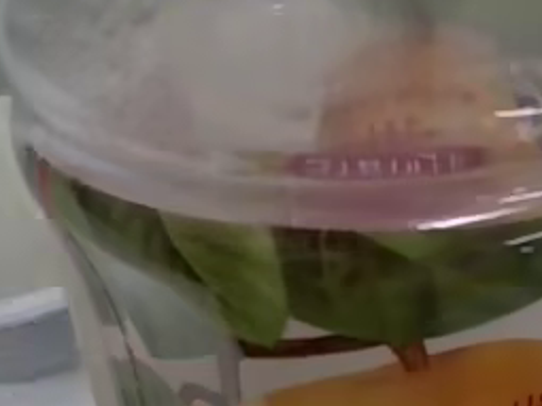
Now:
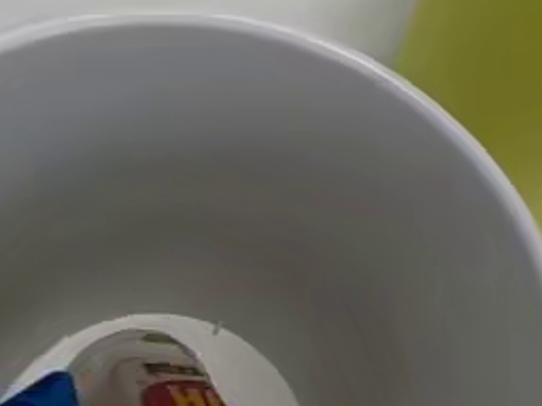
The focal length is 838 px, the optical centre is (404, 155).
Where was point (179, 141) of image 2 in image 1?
out of view
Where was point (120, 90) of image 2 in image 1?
out of view
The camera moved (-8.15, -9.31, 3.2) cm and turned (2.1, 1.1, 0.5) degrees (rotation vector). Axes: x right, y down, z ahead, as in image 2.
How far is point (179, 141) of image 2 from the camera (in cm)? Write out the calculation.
Match in image 1: out of view, so can't triangulate
Depth by eye ≈ 28.1 cm
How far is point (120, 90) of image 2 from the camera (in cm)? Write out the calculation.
Match in image 1: out of view, so can't triangulate
Depth by eye ≈ 25.4 cm
